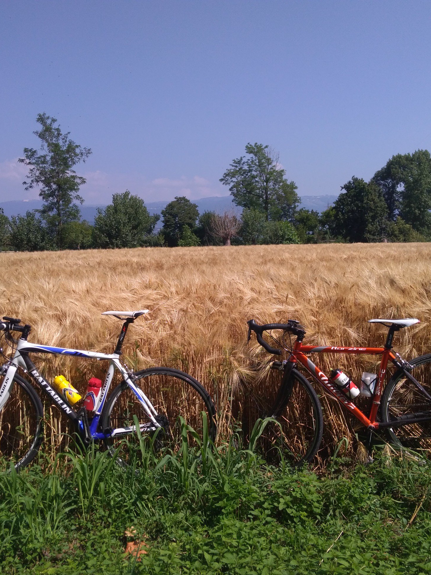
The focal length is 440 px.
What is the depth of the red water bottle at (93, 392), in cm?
327.0
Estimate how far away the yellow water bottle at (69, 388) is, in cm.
328.3
